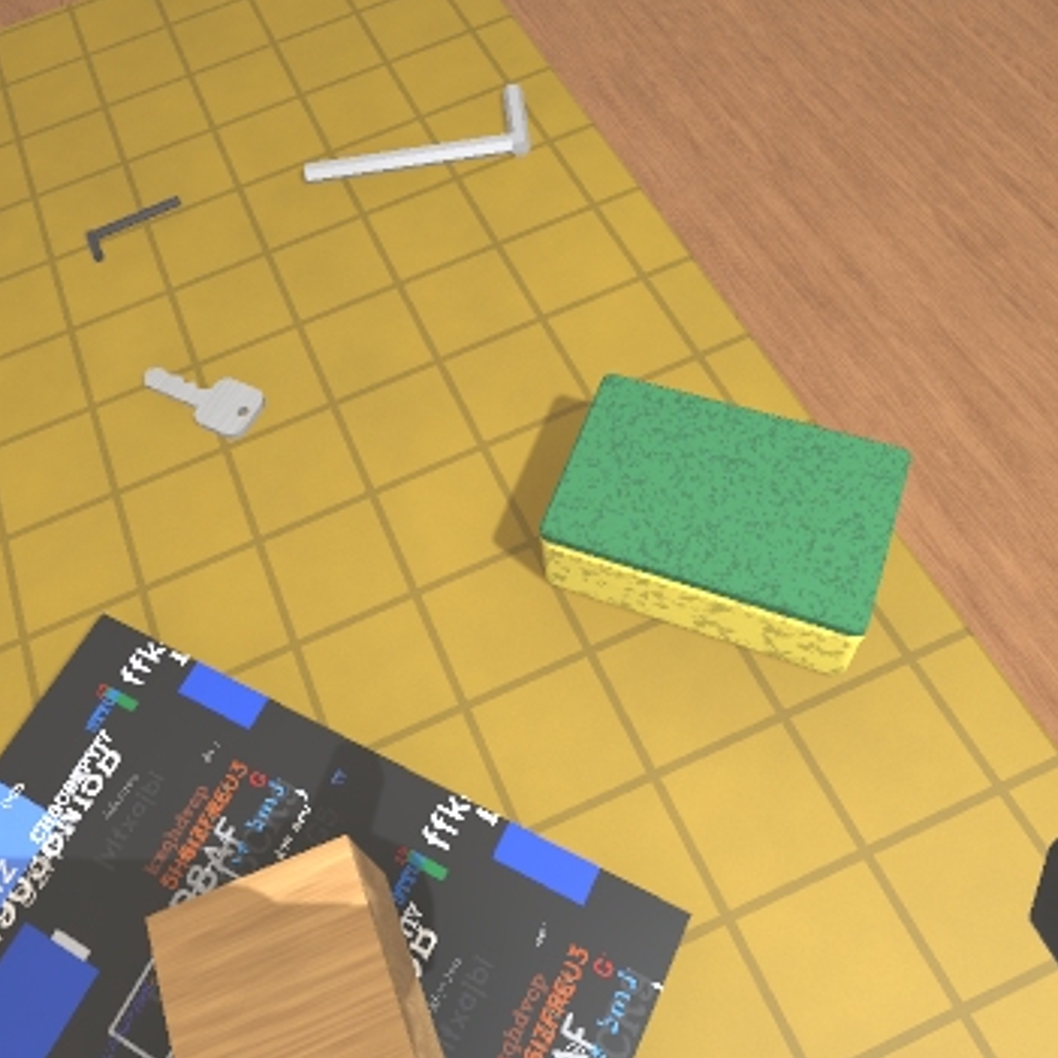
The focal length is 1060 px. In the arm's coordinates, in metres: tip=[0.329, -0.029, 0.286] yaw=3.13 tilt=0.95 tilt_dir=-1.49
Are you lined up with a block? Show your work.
Block: pixel (290, 999)
Where the gripper would land if it went straight down: (558, 1034)
Gap right in the image ≈ -0.052 m
Gap up in the image ≈ 0.004 m
Image right, in the arm's axes = (cos(yaw), sin(yaw)) = (cos(3.13), sin(3.13)) = (-1.000, 0.012)
Image up, in the arm's axes = (-sin(yaw), cos(yaw)) = (-0.012, -1.000)
Move = gap right × image right + gap up × image up = -0.052 × (-1.000, 0.012) + 0.004 × (-0.012, -1.000) = (0.052, -0.005) m
Goal = tip + move = (0.329, -0.029) + (0.052, -0.005) = (0.381, -0.034) m
Length of the move = √(0.052² + (-0.005)²) = 0.052 m
Lined up (within 0.02 m)? 0.052 ≥ 0.02, so no
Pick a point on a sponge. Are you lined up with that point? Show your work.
Sponge: pixel (724, 519)
Where the gripper would land if it went straight down: (558, 1034)
Gap right in the image ≈ 0.053 m
Gap up in the image ≈ 0.119 m
Image right, in the arm's axes = (cos(yaw), sin(yaw)) = (cos(3.13), sin(3.13)) = (-1.000, 0.012)
Image up, in the arm's axes = (-sin(yaw), cos(yaw)) = (-0.012, -1.000)
Move = gap right × image right + gap up × image up = 0.053 × (-1.000, 0.012) + 0.119 × (-0.012, -1.000) = (-0.054, -0.118) m
Goal = tip + move = (0.329, -0.029) + (-0.054, -0.118) = (0.275, -0.147) m
Length of the move = √((-0.054)² + (-0.118)²) = 0.130 m
Lined up (within 0.02 m)? 0.130 ≥ 0.02, so no
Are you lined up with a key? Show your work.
Key: pixel (212, 402)
Where the gripper would land if it went straight down: (558, 1034)
Gap right in the image ≈ -0.107 m
Gap up in the image ≈ 0.194 m
Image right, in the arm's axes = (cos(yaw), sin(yaw)) = (cos(3.13), sin(3.13)) = (-1.000, 0.012)
Image up, in the arm's axes = (-sin(yaw), cos(yaw)) = (-0.012, -1.000)
Move = gap right × image right + gap up × image up = -0.107 × (-1.000, 0.012) + 0.194 × (-0.012, -1.000) = (0.105, -0.195) m
Goal = tip + move = (0.329, -0.029) + (0.105, -0.195) = (0.434, -0.224) m
Length of the move = √(0.105² + (-0.195)²) = 0.221 m
Lined up (within 0.02 m)? 0.221 ≥ 0.02, so no
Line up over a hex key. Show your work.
Hex key: pixel (435, 152)
Where the gripper would land if it went straight down: (558, 1034)
Gap right in the image ≈ -0.029 m
Gap up in the image ≈ 0.301 m
Image right, in the arm's axes = (cos(yaw), sin(yaw)) = (cos(3.13), sin(3.13)) = (-1.000, 0.012)
Image up, in the arm's axes = (-sin(yaw), cos(yaw)) = (-0.012, -1.000)
Move = gap right × image right + gap up × image up = -0.029 × (-1.000, 0.012) + 0.301 × (-0.012, -1.000) = (0.025, -0.301) m
Goal = tip + move = (0.329, -0.029) + (0.025, -0.301) = (0.354, -0.330) m
Length of the move = √(0.025² + (-0.301)²) = 0.302 m
Lined up to begin with (within 0.02 m)? 0.302 ≥ 0.02, so no
